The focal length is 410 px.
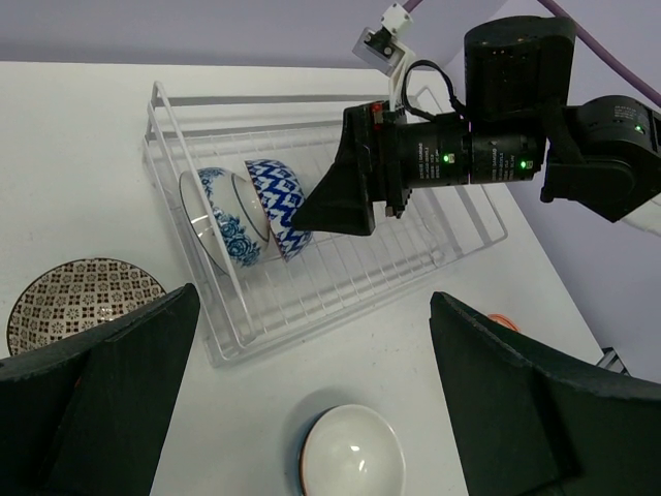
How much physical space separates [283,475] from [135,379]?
0.376 meters

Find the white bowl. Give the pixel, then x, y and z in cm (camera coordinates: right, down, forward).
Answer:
(351, 455), at (2.5, 22.5, 44.2)

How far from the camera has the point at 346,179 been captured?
33.3 centimetres

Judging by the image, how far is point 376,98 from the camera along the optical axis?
2.318 feet

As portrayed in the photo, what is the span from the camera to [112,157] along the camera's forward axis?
464 millimetres

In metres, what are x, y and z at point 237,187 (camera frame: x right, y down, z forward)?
(-0.086, -0.059, 0.377)

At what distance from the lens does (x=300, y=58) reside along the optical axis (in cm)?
68.9

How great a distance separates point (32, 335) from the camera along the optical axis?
1.049ft

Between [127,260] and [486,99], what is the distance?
1.231 feet

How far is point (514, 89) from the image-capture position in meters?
0.275

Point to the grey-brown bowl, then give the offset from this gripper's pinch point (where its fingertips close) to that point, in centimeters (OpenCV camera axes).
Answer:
(84, 300), offset (-21.6, 2.7, 21.3)

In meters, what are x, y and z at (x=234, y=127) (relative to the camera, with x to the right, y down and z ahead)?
(-0.132, -0.172, 0.564)

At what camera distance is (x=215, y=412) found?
16.20 inches

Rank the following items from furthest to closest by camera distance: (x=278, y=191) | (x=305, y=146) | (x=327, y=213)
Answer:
(x=305, y=146) > (x=278, y=191) > (x=327, y=213)

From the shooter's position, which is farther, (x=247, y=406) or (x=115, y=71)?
(x=115, y=71)

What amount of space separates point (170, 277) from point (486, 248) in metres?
0.554

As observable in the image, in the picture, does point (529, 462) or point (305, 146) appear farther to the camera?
point (305, 146)

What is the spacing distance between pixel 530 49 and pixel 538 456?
26.6cm

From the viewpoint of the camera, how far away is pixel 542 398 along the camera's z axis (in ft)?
0.227
